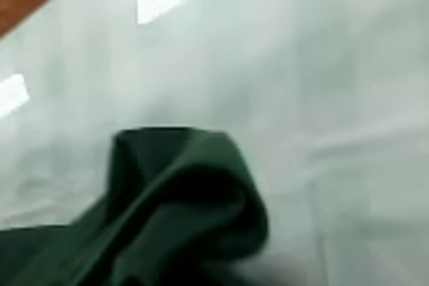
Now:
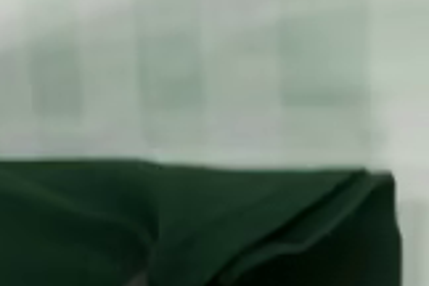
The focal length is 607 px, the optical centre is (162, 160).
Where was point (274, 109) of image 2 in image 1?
[425, 67]
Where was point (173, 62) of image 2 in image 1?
[331, 47]
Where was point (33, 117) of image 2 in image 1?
[210, 125]
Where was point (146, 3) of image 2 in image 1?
[308, 4]
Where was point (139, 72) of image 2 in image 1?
[301, 64]
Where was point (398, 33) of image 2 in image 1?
out of view
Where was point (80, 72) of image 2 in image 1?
[251, 76]
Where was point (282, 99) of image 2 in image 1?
out of view
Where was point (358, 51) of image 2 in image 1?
out of view
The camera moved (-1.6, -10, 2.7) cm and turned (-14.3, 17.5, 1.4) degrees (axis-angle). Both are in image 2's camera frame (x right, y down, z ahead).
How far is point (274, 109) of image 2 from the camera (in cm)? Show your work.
In image 1: (425, 67)
Lens distortion: small
With the camera's turn undone = (425, 67) rotated by (14.3, -17.5, -1.4) degrees = (231, -88)
Parallax in y = -88 − 109 = -197 px
Pixels from centre = -88 − 160 = -248 px
Depth = (focal length × move down − pixels from centre × move ahead) / parallax = (607 × (-10) − (-248) × 2.7) / (-197) = (-6070 − (-669.6)) / (-197) = -5400.4 / (-197) = 27.4 cm
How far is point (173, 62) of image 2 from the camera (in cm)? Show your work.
In image 1: (331, 47)
Lens distortion: small
With the camera's turn undone = (331, 47) rotated by (14.3, -17.5, -1.4) degrees = (141, -116)
Parallax in y = -116 − 62 = -178 px
Pixels from centre = -116 − 160 = -276 px
Depth = (focal length × move down − pixels from centre × move ahead) / parallax = (607 × (-10) − (-276) × 2.7) / (-178) = (-6070 − (-745.2)) / (-178) = -5324.8 / (-178) = 29.9 cm
